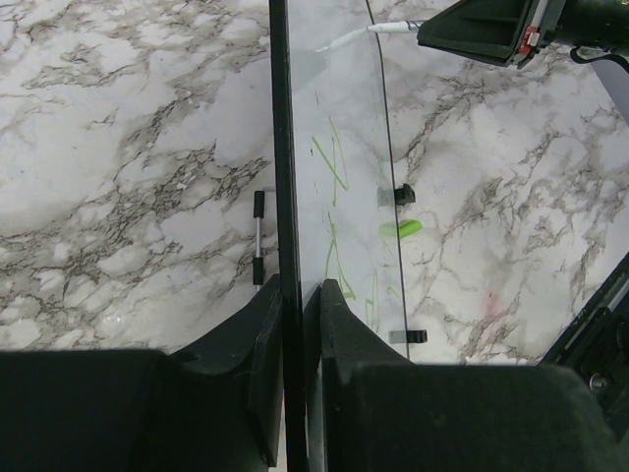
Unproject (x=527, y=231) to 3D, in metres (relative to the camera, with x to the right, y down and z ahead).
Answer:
(0.275, -0.012, 0.500)

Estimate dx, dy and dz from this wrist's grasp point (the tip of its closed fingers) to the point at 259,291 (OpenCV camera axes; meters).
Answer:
(-0.012, -0.002, -0.023)

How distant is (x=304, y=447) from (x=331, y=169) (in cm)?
11.8

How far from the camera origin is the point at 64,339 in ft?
1.006

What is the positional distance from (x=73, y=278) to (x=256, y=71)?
26.7cm

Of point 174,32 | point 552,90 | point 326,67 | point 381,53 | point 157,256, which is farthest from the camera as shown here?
point 552,90

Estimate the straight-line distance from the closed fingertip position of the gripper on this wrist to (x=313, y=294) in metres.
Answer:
0.016

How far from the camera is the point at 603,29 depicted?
0.976 feet

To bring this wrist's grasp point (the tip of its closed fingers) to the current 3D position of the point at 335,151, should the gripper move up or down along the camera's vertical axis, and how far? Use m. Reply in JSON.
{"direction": "up", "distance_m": 0.063}

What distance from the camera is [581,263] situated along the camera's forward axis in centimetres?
52.5

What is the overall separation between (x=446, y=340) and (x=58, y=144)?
1.409 ft

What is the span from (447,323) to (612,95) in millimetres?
502

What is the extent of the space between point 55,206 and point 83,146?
2.31 inches

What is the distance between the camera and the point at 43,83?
1.093 feet

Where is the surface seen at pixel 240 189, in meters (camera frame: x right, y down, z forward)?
(-0.075, -0.050, 0.377)

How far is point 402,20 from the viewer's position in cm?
48.8

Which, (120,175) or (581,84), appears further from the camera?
(581,84)

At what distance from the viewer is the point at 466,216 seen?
46.9cm

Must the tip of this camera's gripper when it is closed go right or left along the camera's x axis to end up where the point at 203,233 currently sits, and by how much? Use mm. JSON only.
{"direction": "left", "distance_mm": 99}

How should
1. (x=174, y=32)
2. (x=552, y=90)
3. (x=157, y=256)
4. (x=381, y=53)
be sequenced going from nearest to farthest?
1. (x=157, y=256)
2. (x=174, y=32)
3. (x=381, y=53)
4. (x=552, y=90)

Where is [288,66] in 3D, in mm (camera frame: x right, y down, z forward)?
(-10, -61, 135)

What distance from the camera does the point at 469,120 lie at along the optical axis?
498 millimetres

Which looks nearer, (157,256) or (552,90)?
(157,256)

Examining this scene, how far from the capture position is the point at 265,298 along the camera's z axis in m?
0.118

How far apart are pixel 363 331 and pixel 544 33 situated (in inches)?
12.55

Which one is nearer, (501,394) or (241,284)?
(501,394)

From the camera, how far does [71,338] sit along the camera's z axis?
12.14 inches
